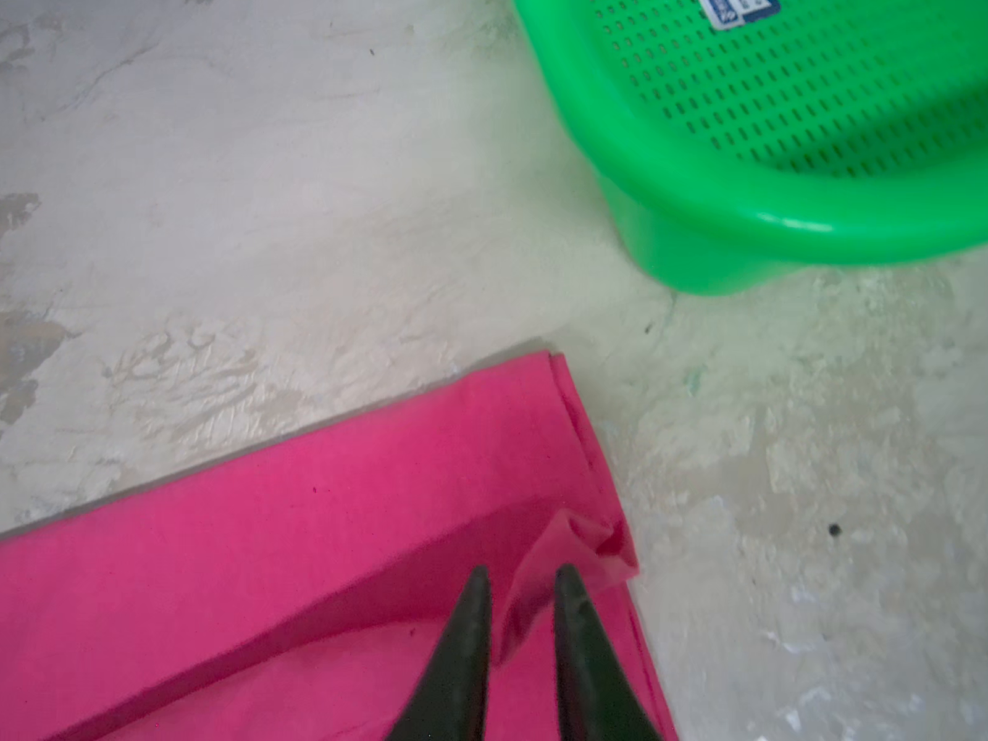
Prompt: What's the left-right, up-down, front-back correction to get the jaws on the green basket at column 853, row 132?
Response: Looks like 149 mm to the right, 91 mm up and 145 mm forward.

